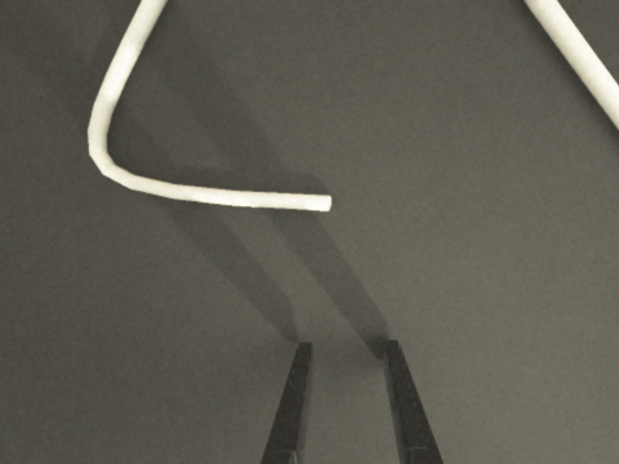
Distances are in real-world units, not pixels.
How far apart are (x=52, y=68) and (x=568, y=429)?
25.3 centimetres

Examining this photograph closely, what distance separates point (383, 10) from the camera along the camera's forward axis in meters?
0.091

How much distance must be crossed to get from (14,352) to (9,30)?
15.0 centimetres

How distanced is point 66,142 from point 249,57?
87mm

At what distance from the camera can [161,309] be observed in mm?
138

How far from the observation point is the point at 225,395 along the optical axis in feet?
0.457

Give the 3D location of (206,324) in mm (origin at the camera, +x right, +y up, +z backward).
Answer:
(-44, -41, -134)

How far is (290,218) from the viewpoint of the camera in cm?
11.4

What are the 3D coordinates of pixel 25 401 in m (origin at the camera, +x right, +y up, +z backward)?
(-0.149, -0.091, -0.172)

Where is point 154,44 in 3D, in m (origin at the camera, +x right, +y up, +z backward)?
(-0.056, 0.070, -0.114)

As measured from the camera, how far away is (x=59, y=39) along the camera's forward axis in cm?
12.3

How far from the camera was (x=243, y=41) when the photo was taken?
0.105 m

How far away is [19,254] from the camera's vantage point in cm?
15.1

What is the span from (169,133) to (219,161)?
23 mm

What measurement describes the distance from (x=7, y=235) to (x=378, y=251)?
0.171 m

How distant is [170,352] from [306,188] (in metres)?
0.102

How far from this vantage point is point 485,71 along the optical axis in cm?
8.6

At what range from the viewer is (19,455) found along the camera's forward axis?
0.600 ft
